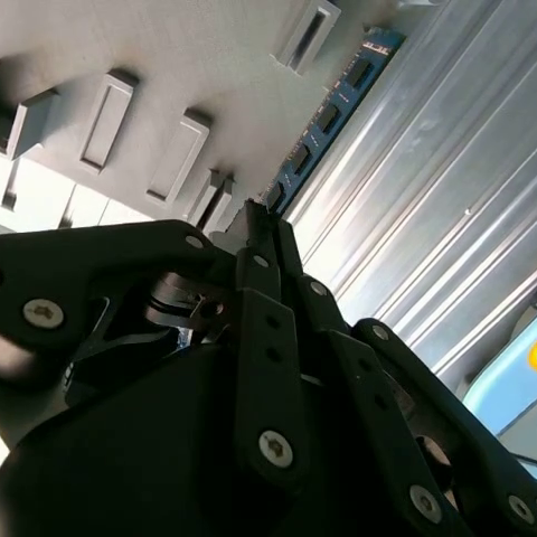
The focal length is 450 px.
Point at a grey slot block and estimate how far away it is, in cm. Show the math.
Position in the image: (312, 28)
Edges: (294, 25), (323, 44)
Span in the image = sqrt((323 - 294)^2 + (44 - 25)^2) = 35 px
Real span ≈ 1.7 cm
Distance from the camera = focal length * real span / span in the image = 450 * 1.7 / 35 = 21.9 cm
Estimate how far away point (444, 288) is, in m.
0.328
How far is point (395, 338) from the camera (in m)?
0.122
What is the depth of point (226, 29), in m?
0.237
